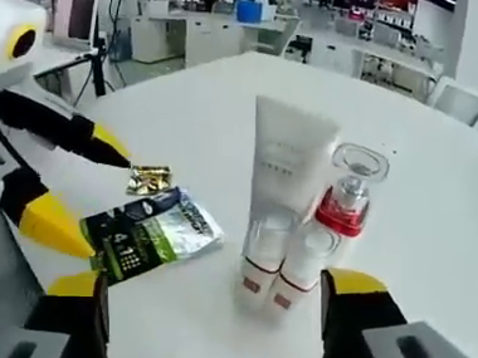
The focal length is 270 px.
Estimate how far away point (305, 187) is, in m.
0.172
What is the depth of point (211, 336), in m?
0.200
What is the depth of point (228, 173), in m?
0.406
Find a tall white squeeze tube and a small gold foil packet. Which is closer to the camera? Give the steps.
Tall white squeeze tube: pixel (287, 161), depth: about 17.3 cm
Small gold foil packet: pixel (149, 179), depth: about 39.0 cm
Depths: 17.3 < 39.0
Closer to the camera: tall white squeeze tube
